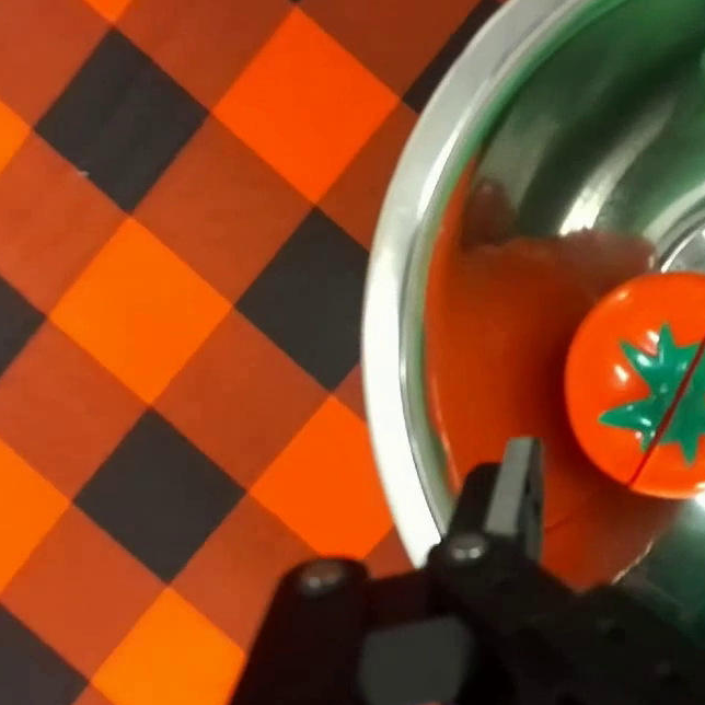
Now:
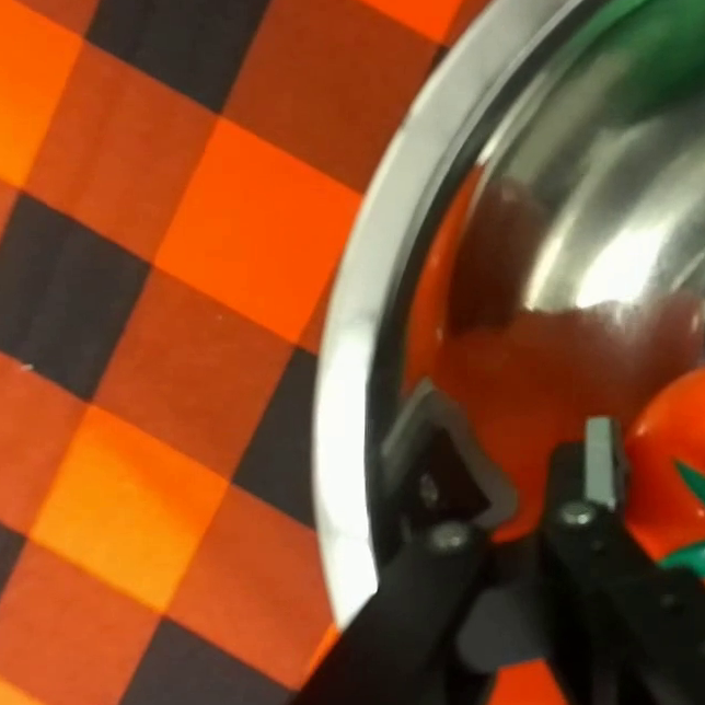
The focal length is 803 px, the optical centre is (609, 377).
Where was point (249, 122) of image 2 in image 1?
[317, 16]
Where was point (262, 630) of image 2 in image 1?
[231, 435]
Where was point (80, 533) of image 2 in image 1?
[94, 322]
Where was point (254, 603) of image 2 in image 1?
[230, 411]
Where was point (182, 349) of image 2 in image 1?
[219, 187]
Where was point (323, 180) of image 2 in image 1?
[367, 75]
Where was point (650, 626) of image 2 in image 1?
on the gripper
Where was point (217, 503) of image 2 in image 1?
[218, 321]
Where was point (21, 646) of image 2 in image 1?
[19, 410]
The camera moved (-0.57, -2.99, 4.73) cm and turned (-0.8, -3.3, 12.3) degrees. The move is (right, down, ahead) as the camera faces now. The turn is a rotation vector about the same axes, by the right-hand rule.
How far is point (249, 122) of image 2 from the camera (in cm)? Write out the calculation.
Same point in image 1: (317, 16)
Lens distortion: small
Corrected for the turn = (317, 16) rotated by (0.8, 3.3, -12.3) degrees = (297, 75)
Disparity in x = 297 - 249 = 48 px
Pixels from centre = 297 - 609 = -312 px
Depth = (focal length * move right - pixels from centre * move ahead) / disparity = (803 * (-0.57) - (-312) * 4.73) / 48 = (-457.71 - (-1475.76)) / 48 = 1018.05 / 48 = 21.2 cm
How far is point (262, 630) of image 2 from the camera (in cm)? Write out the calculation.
Same point in image 1: (231, 435)
Lens distortion: small
Corrected for the turn = (231, 435) rotated by (0.8, 3.3, -12.3) degrees = (305, 495)
Disparity in y = 495 - 630 = -135 px
Pixels from centre = 495 - 377 = 118 px
Depth = (focal length * move down - pixels from centre * move ahead) / disparity = (803 * (-2.99) - 118 * 4.73) / (-135) = (-2400.97 - 558.14) / (-135) = -2959.11 / (-135) = 21.9 cm
